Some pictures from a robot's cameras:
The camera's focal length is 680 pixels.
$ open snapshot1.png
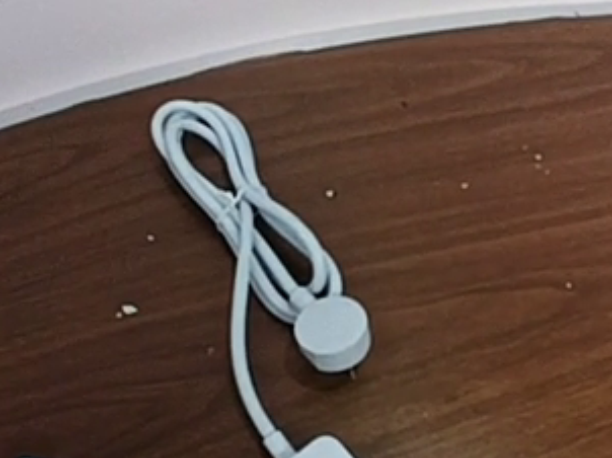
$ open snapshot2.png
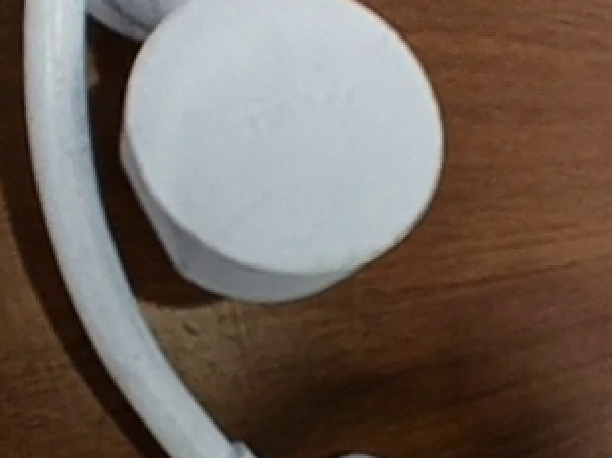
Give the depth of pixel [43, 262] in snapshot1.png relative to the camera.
Approximately 39.5 centimetres.
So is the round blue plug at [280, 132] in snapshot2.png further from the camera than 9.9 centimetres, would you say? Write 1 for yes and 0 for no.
0
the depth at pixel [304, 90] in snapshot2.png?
7.4 centimetres or so.
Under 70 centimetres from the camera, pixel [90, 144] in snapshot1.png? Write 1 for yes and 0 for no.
1
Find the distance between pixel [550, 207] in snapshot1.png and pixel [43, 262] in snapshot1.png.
About 31.6 centimetres, straight-line.
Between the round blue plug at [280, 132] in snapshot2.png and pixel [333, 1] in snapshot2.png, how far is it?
Roughly 1.8 centimetres.
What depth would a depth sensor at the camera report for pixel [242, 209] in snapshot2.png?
About 7.0 centimetres from the camera.
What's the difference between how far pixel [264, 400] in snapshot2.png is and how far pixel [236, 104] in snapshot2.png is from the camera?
Roughly 3.6 centimetres farther from the camera.
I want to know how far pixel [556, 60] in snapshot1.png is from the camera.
It's roughly 50.2 centimetres from the lens.
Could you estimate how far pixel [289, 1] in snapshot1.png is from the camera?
Somewhere near 48.9 centimetres.
